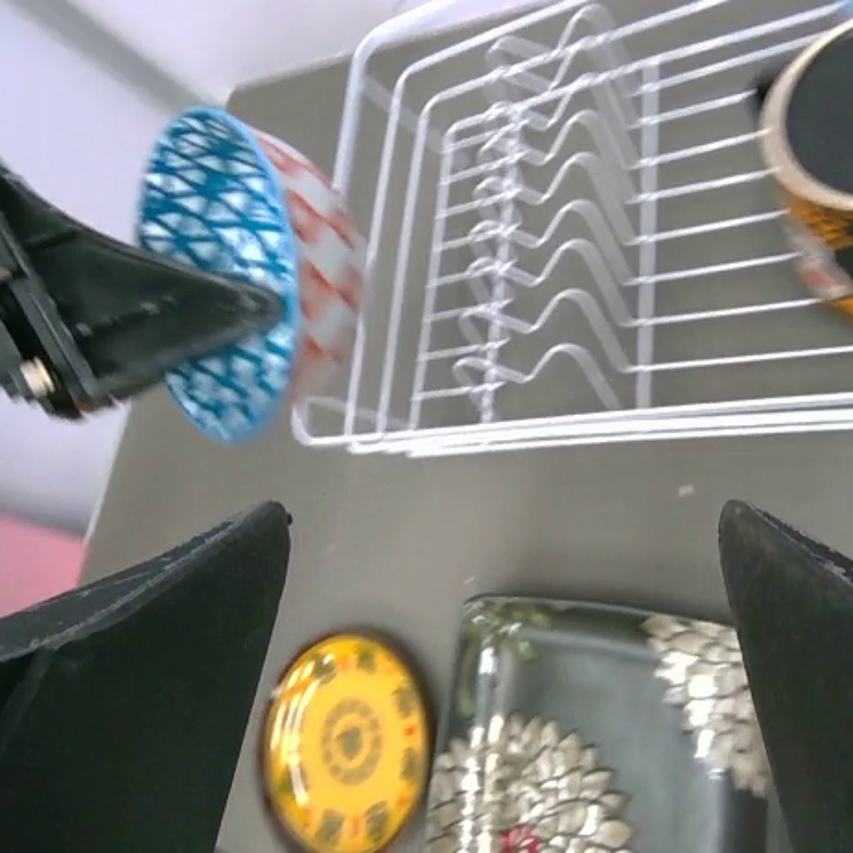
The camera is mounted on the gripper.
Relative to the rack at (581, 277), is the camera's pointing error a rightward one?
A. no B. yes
A
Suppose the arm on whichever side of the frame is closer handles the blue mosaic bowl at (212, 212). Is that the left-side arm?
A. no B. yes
B
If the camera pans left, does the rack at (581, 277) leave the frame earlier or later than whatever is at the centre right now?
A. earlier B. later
A
